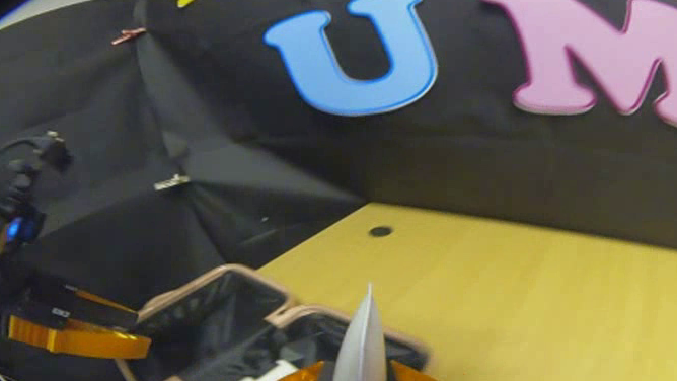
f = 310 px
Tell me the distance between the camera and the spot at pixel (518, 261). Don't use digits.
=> Seventeen inches.
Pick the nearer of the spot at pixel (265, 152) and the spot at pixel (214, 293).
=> The spot at pixel (214, 293).
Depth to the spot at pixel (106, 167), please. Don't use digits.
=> Twenty-two inches.
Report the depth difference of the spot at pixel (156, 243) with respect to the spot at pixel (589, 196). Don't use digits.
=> Twelve inches.
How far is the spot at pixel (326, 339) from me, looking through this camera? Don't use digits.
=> Fourteen inches.
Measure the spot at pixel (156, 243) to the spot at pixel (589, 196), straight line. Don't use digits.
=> Thirty-nine inches.
